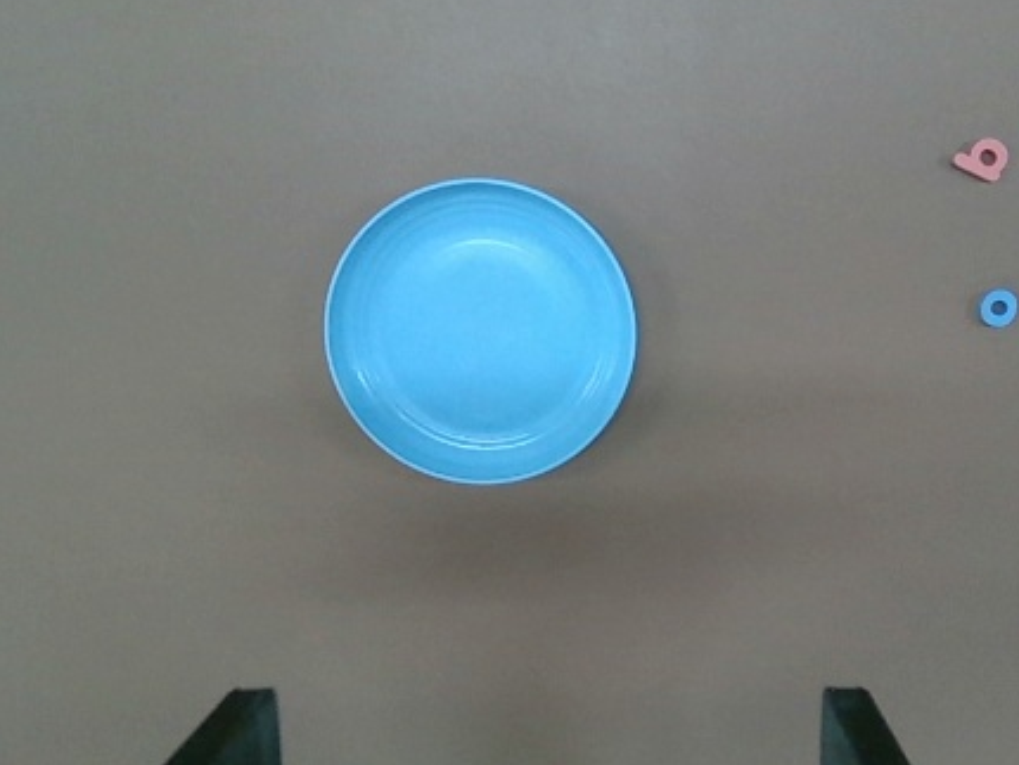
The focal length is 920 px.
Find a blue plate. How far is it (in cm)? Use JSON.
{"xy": [479, 316], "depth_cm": 60.2}
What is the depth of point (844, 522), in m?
0.642
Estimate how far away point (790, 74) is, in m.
0.580
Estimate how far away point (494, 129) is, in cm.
58.2
